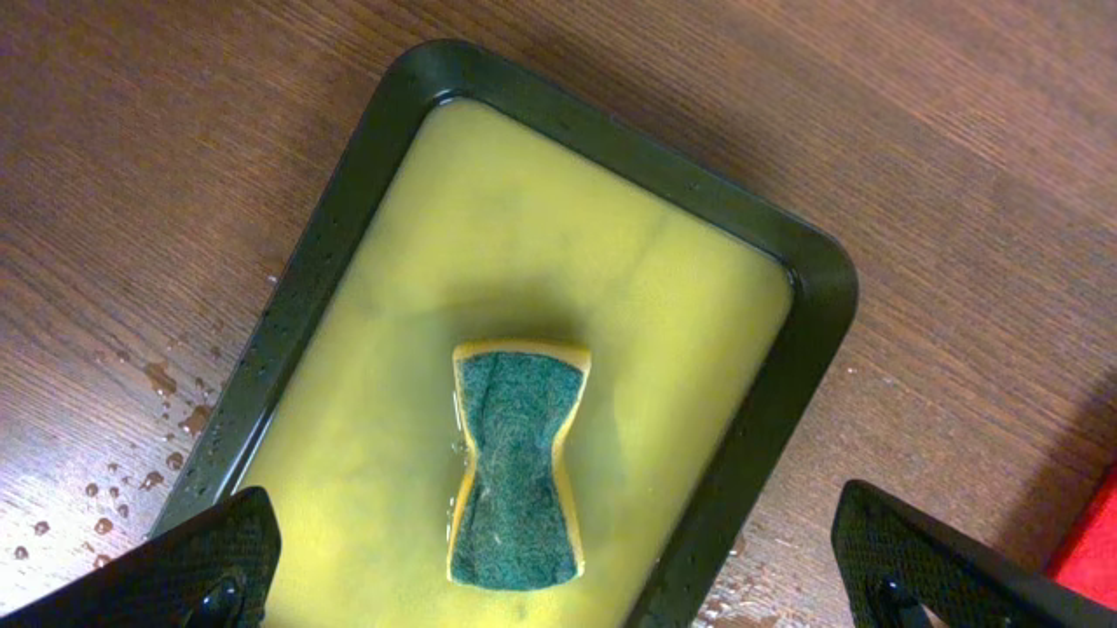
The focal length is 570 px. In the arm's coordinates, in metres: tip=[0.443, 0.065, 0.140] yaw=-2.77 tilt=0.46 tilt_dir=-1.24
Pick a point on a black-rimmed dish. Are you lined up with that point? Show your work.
Black-rimmed dish: pixel (332, 262)
Spot straight below the gripper: (549, 407)
Offset right in the picture ≈ -0.086 m
Offset up in the picture ≈ 0.054 m
Picture right, in the arm's axes = (cos(yaw), sin(yaw)) = (cos(-2.77), sin(-2.77)) = (-0.932, -0.363)
Picture up, in the arm's axes = (-sin(yaw), cos(yaw)) = (0.363, -0.932)
Move = offset right × picture right + offset up × picture up = -0.086 × (-0.932, -0.363) + 0.054 × (0.363, -0.932) = (0.100, -0.019) m
Goal = tip + move = (0.443, 0.065) + (0.100, -0.019) = (0.543, 0.046) m
Length of the move = √(0.100² + (-0.019)²) = 0.102 m
Lined up (within 0.02 m)? 0.102 ≥ 0.02, so no
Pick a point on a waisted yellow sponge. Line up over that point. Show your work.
Waisted yellow sponge: pixel (517, 463)
Spot straight below the gripper: (549, 407)
Offset right in the picture ≈ -0.012 m
Offset up in the picture ≈ -0.021 m
Picture right, in the arm's axes = (cos(yaw), sin(yaw)) = (cos(-2.77), sin(-2.77)) = (-0.932, -0.363)
Picture up, in the arm's axes = (-sin(yaw), cos(yaw)) = (0.363, -0.932)
Move = offset right × picture right + offset up × picture up = -0.012 × (-0.932, -0.363) + (-0.021) × (0.363, -0.932) = (0.004, 0.024) m
Goal = tip + move = (0.443, 0.065) + (0.004, 0.024) = (0.447, 0.089) m
Length of the move = √(0.004² + 0.024²) = 0.024 m
Lined up before moving (within 0.02 m)? 0.024 ≥ 0.02, so no
